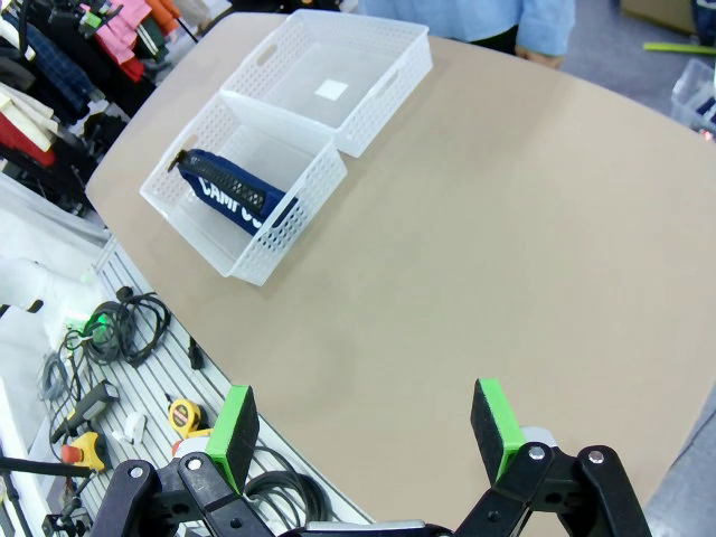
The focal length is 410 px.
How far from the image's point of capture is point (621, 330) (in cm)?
34.8

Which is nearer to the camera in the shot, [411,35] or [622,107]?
[622,107]

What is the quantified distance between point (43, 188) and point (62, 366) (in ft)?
6.97

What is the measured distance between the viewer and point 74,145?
2135 millimetres

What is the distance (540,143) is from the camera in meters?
0.45

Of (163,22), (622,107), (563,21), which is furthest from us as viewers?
(163,22)

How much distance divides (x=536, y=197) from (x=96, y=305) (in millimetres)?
937

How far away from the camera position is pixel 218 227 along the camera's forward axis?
1.943 feet

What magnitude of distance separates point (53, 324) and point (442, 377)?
0.86 m

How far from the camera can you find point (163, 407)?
68.9cm

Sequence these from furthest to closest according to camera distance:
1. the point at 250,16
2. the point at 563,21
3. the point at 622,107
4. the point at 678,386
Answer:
the point at 250,16 → the point at 563,21 → the point at 622,107 → the point at 678,386

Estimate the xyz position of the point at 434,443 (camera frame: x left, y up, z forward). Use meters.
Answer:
(-0.076, -0.168, 0.381)

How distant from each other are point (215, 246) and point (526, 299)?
414 mm

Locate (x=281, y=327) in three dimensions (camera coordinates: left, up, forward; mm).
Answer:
(95, -63, 493)

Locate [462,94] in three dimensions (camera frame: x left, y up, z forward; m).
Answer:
(-0.144, 0.252, 0.516)

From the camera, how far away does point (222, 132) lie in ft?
2.11

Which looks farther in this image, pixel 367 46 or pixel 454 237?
pixel 367 46

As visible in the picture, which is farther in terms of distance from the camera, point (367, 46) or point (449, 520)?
point (367, 46)

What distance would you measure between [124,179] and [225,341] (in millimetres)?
512

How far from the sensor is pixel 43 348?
5.453 ft

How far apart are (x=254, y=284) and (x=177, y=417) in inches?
11.82

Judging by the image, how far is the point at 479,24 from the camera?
54.9cm

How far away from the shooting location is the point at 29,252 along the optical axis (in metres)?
1.52
